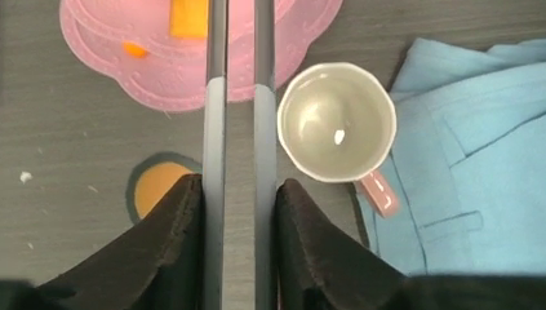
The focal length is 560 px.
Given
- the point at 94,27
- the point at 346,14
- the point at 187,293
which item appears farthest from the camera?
the point at 346,14

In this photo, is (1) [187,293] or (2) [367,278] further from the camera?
(1) [187,293]

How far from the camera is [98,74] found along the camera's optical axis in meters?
0.51

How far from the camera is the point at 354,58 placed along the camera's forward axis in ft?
1.64

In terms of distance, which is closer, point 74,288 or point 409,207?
point 74,288

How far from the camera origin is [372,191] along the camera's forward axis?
398mm

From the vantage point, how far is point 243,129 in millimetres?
500

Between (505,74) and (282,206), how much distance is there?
1.220 ft

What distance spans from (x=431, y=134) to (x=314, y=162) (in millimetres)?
112

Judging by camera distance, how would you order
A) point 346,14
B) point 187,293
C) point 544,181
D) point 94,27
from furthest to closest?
point 346,14 > point 544,181 > point 94,27 > point 187,293

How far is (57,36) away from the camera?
50.5 cm

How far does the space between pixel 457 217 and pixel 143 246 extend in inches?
16.15

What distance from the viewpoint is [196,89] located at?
48.9 cm

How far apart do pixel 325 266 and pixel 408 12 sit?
1.481ft

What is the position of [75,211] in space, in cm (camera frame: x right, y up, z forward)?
(-17.9, -5.1, 50.4)

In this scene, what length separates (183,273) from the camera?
101 millimetres

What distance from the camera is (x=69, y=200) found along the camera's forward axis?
1.654 ft

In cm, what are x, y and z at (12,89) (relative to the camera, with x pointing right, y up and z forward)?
(-24.3, 6.1, 50.6)

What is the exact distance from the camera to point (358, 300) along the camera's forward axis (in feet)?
0.23

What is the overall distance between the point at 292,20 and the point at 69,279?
17.19 inches

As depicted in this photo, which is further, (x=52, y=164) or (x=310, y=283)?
(x=52, y=164)

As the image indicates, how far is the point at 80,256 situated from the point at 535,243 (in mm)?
389

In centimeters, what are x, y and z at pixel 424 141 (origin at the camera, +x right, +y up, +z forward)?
(12.0, 1.1, 45.2)
